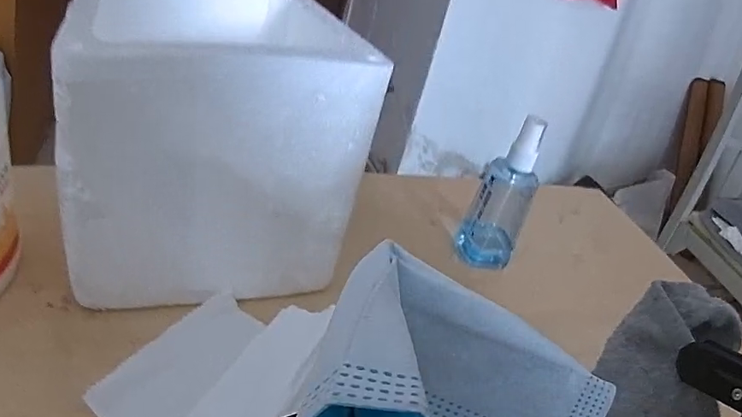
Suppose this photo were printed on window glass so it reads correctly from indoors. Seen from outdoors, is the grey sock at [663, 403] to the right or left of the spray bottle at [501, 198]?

left

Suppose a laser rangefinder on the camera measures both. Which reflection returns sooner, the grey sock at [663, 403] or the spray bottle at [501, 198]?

the grey sock

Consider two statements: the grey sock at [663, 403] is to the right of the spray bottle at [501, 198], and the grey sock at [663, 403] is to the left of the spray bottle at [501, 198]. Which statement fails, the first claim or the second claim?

the second claim

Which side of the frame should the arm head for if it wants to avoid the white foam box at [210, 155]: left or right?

right

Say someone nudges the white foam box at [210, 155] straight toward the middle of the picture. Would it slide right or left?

right

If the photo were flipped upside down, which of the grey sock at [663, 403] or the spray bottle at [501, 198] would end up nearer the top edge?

the grey sock

